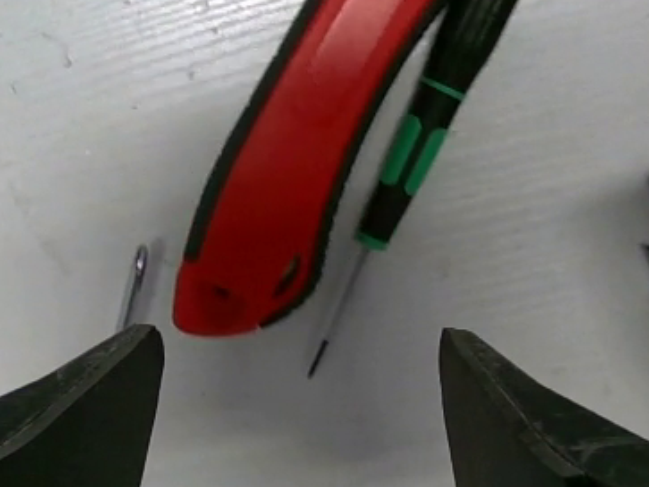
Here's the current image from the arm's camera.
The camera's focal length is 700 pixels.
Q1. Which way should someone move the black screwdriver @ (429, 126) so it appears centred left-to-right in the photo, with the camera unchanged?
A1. left

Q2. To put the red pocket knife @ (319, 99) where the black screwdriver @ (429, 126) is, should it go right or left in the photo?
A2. right

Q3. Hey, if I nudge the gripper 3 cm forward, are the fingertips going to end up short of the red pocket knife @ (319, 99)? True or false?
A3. true

